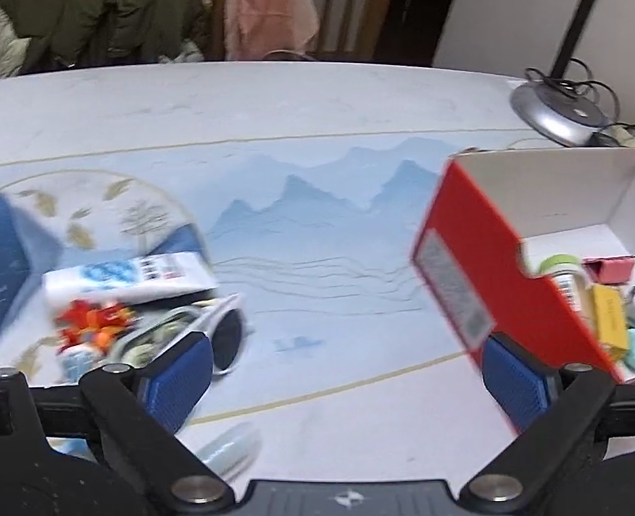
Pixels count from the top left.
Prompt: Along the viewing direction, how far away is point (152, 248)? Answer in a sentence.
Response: The distance between the lens and point (152, 248) is 39.9 cm.

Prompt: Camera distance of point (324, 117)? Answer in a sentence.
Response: The image puts point (324, 117) at a depth of 58.1 cm.

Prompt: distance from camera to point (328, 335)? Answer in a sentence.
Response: The estimated depth of point (328, 335) from the camera is 37.3 cm.

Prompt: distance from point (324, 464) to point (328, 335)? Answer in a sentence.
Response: distance from point (324, 464) to point (328, 335) is roughly 10.2 cm

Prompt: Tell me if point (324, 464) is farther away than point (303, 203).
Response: No.

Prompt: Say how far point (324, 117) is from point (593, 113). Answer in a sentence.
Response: The 3D distance between point (324, 117) and point (593, 113) comes to 44.0 cm.

